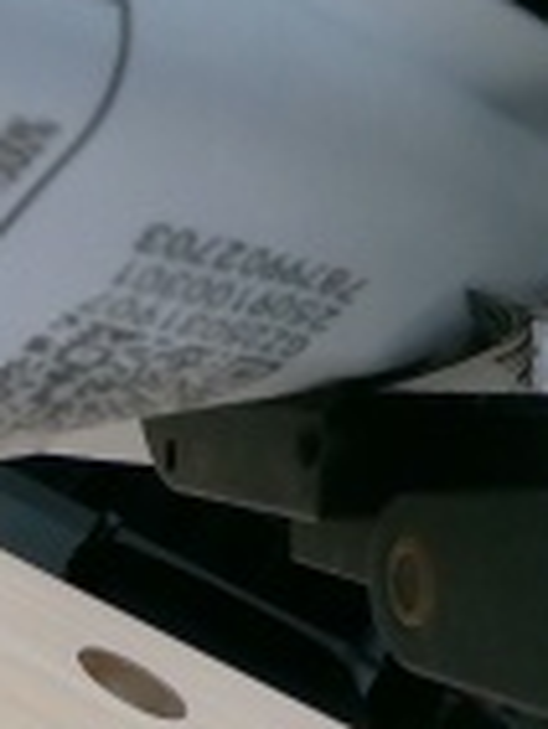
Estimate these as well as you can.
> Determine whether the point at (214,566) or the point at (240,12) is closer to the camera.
point at (240,12)
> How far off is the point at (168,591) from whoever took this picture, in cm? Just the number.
133.7
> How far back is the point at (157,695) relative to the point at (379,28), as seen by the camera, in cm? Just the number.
38.3
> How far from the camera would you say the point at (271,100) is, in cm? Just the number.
6.1
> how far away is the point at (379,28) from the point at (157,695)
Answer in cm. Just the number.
41.6
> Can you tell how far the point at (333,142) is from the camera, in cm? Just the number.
6.5
